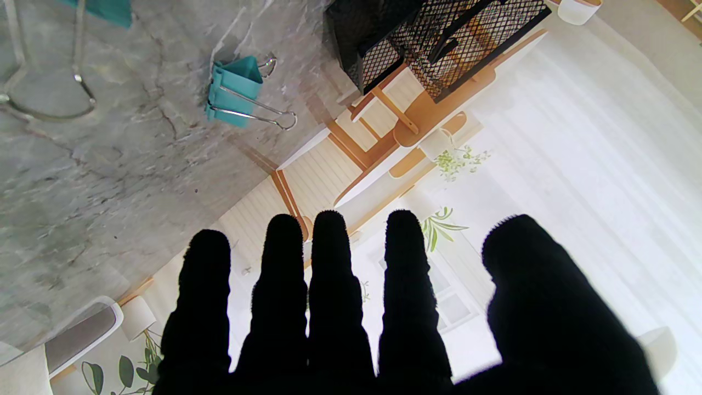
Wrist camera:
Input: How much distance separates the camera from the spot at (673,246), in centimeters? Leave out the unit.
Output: 39.8
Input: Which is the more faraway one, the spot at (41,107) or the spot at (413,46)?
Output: spot at (413,46)
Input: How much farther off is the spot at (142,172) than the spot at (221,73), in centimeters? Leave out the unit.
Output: 4.8
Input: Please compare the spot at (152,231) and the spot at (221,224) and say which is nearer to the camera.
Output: spot at (152,231)
